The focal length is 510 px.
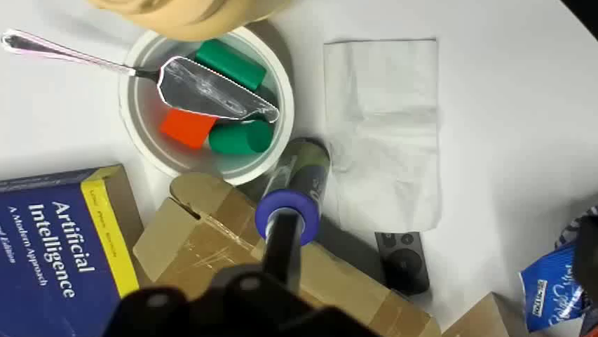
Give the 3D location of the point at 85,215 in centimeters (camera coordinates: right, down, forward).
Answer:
(-21.2, 4.7, 53.2)

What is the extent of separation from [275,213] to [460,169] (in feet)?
0.727

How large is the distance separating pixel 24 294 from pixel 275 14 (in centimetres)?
40.1

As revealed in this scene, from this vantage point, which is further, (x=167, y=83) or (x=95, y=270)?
(x=95, y=270)

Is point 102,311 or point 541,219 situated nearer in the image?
point 541,219

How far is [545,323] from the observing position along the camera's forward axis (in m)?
0.481

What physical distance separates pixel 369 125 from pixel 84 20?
288 millimetres

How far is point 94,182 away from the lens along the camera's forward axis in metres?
0.519

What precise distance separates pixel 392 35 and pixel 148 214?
0.321 m

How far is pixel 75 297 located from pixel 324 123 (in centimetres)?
32.7

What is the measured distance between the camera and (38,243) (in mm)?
552

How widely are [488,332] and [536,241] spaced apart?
11.0 cm

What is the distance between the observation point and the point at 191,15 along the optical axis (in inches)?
11.69

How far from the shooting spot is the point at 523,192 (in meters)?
0.515

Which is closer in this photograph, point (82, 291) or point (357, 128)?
point (357, 128)

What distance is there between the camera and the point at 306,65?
0.494 meters

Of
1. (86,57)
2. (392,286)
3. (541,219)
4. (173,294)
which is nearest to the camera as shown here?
(173,294)

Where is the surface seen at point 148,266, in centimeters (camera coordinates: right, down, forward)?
(-15.2, 10.0, 53.7)

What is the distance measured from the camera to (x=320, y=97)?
50.4 centimetres

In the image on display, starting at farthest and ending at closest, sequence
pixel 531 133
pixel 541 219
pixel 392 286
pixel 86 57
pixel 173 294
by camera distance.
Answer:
pixel 392 286 → pixel 541 219 → pixel 531 133 → pixel 86 57 → pixel 173 294

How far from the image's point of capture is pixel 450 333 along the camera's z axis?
57.3 cm

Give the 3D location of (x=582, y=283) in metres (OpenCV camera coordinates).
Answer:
(0.085, 0.035, 0.148)

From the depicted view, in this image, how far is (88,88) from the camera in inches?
20.90
